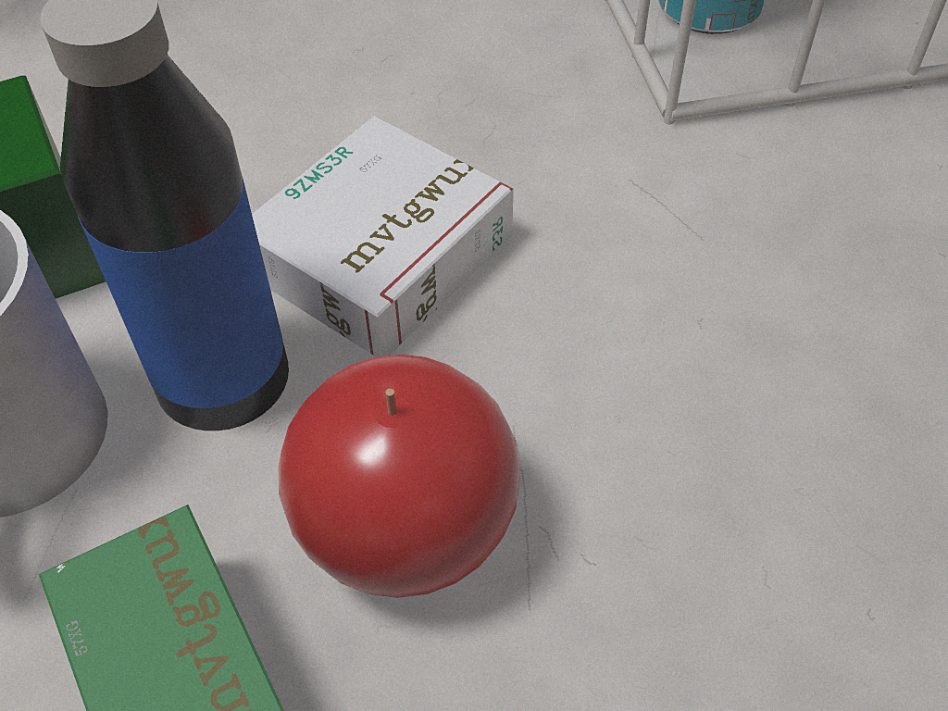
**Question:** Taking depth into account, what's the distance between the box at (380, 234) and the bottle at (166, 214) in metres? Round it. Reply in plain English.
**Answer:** approx 0.12 metres

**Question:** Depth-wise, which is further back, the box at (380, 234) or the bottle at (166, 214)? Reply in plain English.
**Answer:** The box.

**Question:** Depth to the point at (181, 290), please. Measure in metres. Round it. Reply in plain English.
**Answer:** I'd estimate 0.33 metres.

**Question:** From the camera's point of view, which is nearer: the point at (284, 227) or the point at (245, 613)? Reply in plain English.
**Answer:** The nearer one is the point at (245, 613).

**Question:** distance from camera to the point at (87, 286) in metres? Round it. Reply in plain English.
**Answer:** Roughly 0.43 metres.

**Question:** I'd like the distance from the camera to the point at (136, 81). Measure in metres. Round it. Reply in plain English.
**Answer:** That's 0.28 metres.

